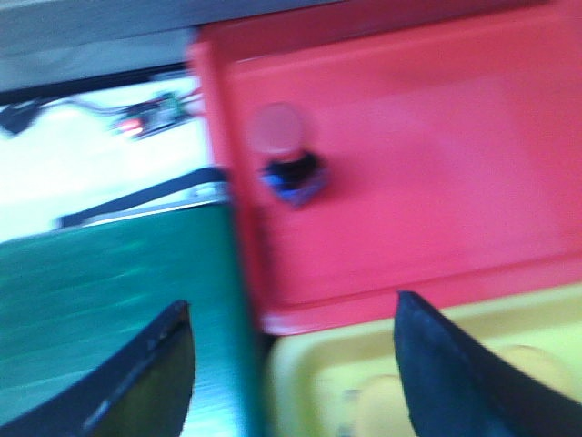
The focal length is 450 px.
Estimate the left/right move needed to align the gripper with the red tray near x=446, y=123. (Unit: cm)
right 11.5 cm
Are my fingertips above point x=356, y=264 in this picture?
no
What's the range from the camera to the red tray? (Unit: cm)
34.3 cm
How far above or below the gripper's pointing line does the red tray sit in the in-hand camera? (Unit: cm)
up 1.1 cm
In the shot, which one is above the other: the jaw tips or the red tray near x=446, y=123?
the red tray near x=446, y=123
